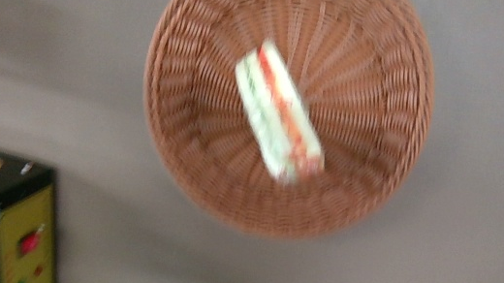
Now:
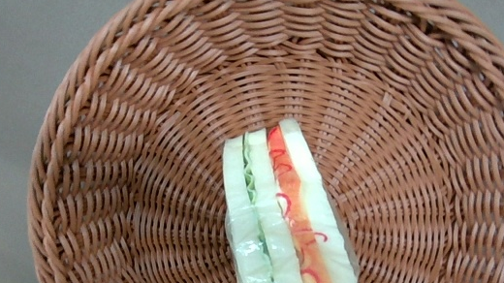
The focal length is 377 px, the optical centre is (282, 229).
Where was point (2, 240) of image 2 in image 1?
[134, 157]
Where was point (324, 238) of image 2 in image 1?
[290, 104]
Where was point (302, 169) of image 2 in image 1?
[277, 70]
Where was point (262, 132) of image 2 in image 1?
[254, 54]
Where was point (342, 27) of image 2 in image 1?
out of view
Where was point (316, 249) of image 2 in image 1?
[287, 110]
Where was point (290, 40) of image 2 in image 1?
out of view
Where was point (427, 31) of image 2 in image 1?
out of view
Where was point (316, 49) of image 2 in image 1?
out of view
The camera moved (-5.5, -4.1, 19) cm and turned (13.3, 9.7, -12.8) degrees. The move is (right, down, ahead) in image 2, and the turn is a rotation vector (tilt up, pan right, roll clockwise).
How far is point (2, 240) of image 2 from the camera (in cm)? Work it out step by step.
Match in image 1: (134, 157)
Lens distortion: small
With the camera's turn undone = (134, 157) rotated by (-13.3, -9.7, 12.8) degrees = (72, 203)
Shift in x = 72 - 2 = 70 px
Pixels from centre = 72 - 282 = -210 px
Depth = (focal length * move right - pixels from centre * move ahead) / shift = (377 * (-5.5) - (-210) * 19) / 70 = (-2073.5 - (-3990)) / 70 = 1916.5 / 70 = 27.4 cm
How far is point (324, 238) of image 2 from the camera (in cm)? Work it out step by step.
Match in image 1: (290, 104)
Lens distortion: small
With the camera's turn undone = (290, 104) rotated by (-13.3, -9.7, 12.8) degrees = (244, 192)
Shift in x = 244 - 324 = -80 px
Pixels from centre = 244 - 282 = -38 px
Depth = (focal length * move right - pixels from centre * move ahead) / shift = (377 * (-5.5) - (-38) * 19) / (-80) = (-2073.5 - (-722)) / (-80) = -1351.5 / (-80) = 16.9 cm
